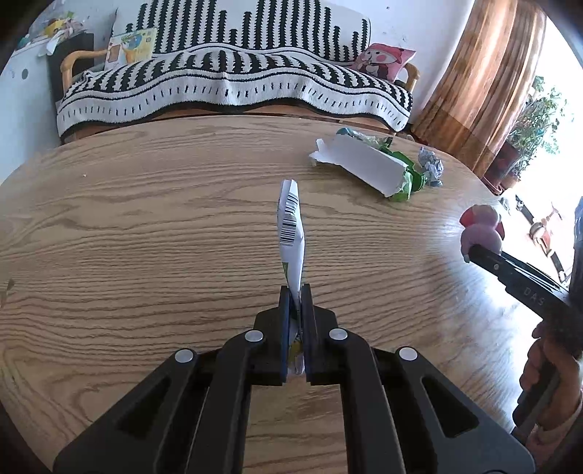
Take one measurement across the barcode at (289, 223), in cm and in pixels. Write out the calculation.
Physical size ≈ 2.2 cm
Opposite edges: (286, 245), (294, 195)
Size in pixels = √((294 − 286)² + (245 − 195)²) = 51 px
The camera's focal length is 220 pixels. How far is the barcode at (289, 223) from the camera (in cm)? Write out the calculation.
Distance = focal length × physical size / size in pixels = 220 × 2.2 / 51 = 9.5 cm
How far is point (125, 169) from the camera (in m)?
0.20
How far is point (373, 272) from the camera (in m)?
0.17
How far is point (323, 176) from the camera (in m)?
0.24
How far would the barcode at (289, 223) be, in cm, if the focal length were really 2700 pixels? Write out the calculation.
Distance = focal length × physical size / size in pixels = 2700 × 2.2 / 51 = 116.5 cm
